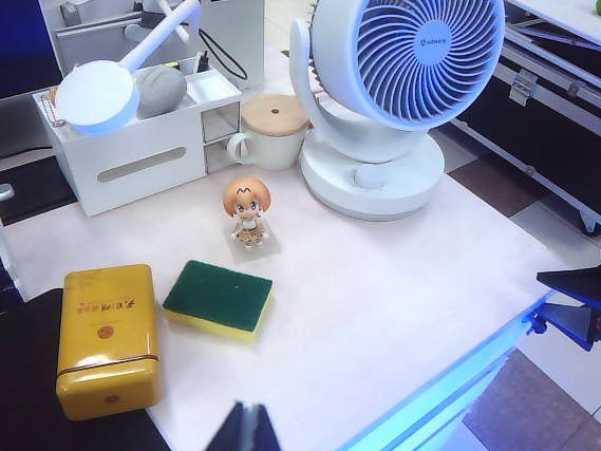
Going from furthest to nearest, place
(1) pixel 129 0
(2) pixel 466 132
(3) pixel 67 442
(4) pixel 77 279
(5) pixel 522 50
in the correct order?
1. (2) pixel 466 132
2. (5) pixel 522 50
3. (1) pixel 129 0
4. (4) pixel 77 279
5. (3) pixel 67 442

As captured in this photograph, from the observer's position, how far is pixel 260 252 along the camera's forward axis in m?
0.61

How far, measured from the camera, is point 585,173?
169.2 centimetres

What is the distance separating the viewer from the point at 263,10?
2.690 feet

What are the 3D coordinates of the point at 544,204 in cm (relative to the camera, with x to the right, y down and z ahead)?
(96.1, -8.4, 190.7)

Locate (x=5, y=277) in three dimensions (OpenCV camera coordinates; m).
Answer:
(-0.316, 0.055, 0.515)

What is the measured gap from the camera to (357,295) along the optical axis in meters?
0.58

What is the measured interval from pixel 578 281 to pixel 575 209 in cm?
155.0

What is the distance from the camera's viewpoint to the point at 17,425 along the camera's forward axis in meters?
0.44

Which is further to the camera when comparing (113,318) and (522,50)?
(522,50)

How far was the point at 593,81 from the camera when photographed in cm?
160.4

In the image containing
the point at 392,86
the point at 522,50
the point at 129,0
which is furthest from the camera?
the point at 522,50

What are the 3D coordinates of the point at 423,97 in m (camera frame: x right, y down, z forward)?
(0.141, -0.147, 0.552)

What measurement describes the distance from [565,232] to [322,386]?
1627 millimetres

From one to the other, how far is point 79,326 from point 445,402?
486mm

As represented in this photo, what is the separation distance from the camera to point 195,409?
0.47 meters

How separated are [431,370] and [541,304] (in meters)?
0.20

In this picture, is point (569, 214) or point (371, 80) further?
point (569, 214)

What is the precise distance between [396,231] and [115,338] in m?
0.38

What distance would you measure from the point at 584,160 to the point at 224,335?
161.0 cm

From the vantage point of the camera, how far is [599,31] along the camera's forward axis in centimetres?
161.4

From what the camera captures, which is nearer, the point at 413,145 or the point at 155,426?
the point at 155,426

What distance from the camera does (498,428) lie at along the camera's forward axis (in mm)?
1256
